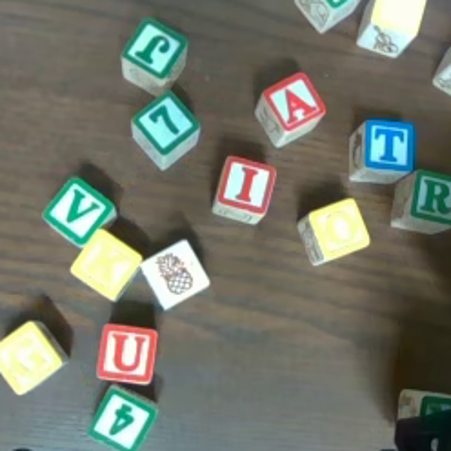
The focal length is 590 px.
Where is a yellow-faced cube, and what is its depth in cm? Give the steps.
Pixel: (108, 262)
Edges: (85, 249), (129, 280)
Span in pixels = √((129 - 85)² + (280 - 249)²) = 54 px
True span ≈ 3.1 cm
Distance = focal length · true span / span in pixels = 590 · 3.1 / 54 = 33.9 cm
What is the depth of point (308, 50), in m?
0.386
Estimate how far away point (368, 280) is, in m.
0.375
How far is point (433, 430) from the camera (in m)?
0.292
